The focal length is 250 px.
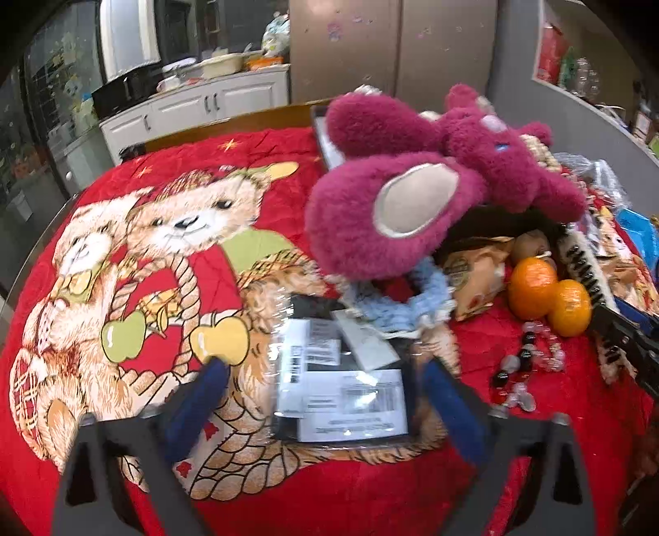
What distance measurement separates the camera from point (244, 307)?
0.429ft

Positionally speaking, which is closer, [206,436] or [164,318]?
[206,436]

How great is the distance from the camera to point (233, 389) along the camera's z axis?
104 mm

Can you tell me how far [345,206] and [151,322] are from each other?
126mm

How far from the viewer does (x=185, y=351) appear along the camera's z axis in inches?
4.46

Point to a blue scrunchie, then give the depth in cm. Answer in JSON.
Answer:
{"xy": [395, 305], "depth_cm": 11.4}

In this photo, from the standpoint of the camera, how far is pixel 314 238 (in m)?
0.090

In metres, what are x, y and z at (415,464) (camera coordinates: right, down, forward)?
(0.039, 0.077, 0.083)

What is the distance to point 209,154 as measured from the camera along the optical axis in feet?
0.832

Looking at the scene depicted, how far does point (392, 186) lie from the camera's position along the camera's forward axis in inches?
3.47

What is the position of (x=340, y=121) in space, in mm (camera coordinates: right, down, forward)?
(9, -92, 122)

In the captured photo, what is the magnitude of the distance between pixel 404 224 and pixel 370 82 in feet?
3.568

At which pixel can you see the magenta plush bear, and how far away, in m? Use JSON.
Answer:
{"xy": [412, 185], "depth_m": 0.092}

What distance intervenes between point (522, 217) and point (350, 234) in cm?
13.9

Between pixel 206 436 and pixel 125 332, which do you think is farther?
pixel 125 332

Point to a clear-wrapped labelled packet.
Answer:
[342, 392]

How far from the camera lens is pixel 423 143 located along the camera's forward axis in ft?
0.422

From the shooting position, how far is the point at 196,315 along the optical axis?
0.127 metres

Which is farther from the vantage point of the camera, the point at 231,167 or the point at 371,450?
the point at 231,167

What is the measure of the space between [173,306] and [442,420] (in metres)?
0.149
